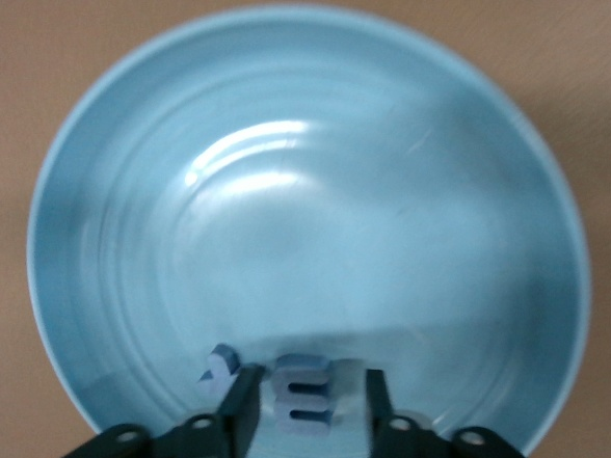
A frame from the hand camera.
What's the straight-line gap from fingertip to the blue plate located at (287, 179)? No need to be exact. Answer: ~4 in.
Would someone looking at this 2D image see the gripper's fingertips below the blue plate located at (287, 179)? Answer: Yes.
